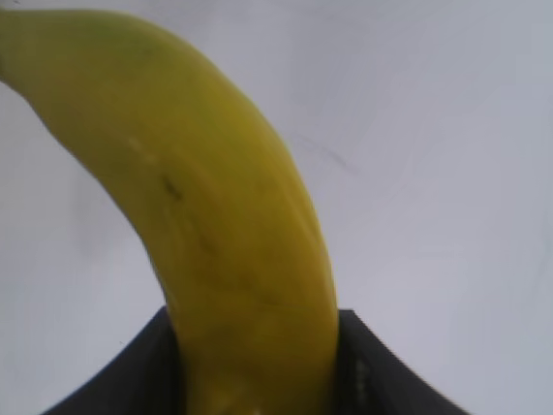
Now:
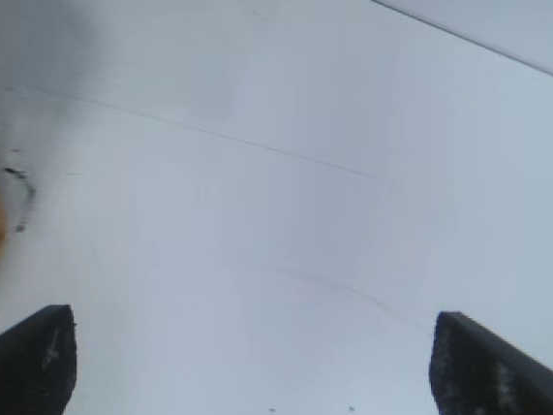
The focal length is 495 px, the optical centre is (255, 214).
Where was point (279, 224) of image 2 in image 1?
[397, 255]
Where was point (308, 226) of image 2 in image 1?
[417, 266]
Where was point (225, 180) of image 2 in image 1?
[370, 203]
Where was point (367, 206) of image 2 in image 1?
[466, 268]
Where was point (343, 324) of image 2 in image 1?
[414, 353]
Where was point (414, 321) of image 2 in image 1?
[465, 372]
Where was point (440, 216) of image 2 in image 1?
[513, 299]
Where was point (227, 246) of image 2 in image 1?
[351, 256]
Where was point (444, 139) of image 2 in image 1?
[537, 241]
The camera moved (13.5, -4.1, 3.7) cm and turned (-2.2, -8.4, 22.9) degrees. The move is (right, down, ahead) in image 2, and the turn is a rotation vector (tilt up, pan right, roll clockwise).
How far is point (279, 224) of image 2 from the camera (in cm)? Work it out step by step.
In image 1: (397, 255)
Lens distortion: small
Corrected for the turn = (397, 255) rotated by (2.2, 8.4, -22.9) degrees = (479, 162)
Disparity in x = 479 - 279 = 200 px
Pixels from centre = 479 - 255 = 224 px
Depth = (focal length * move right - pixels from centre * move ahead) / disparity = (495 * 13.5 - 224 * 3.7) / 200 = (6682.5 - 828.8) / 200 = 5853.7 / 200 = 29.3 cm
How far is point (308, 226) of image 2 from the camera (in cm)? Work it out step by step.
In image 1: (417, 266)
Lens distortion: small
Corrected for the turn = (417, 266) rotated by (2.2, 8.4, -22.9) degrees = (504, 164)
Disparity in x = 504 - 308 = 196 px
Pixels from centre = 504 - 255 = 249 px
Depth = (focal length * move right - pixels from centre * move ahead) / disparity = (495 * 13.5 - 249 * 3.7) / 196 = (6682.5 - 921.3) / 196 = 5761.2 / 196 = 29.4 cm
